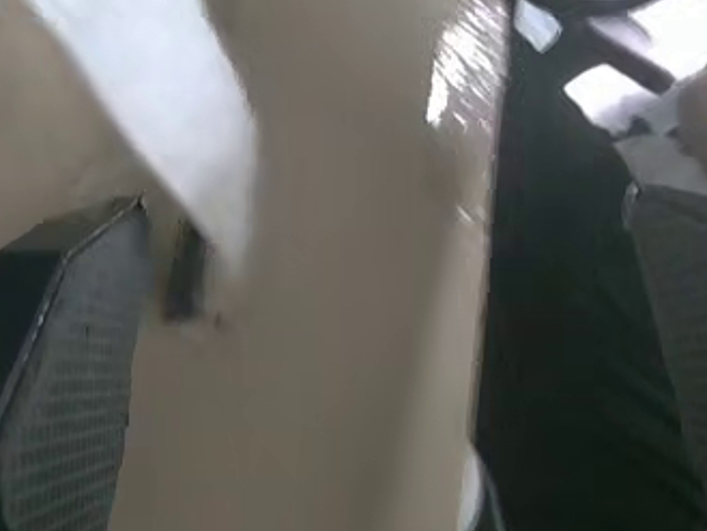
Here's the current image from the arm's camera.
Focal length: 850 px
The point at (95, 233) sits eight centimetres from the camera.
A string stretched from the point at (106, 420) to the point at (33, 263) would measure two centimetres.
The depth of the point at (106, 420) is eight centimetres.
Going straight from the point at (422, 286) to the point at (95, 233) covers twelve centimetres.
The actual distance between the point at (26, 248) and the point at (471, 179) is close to seventeen centimetres.
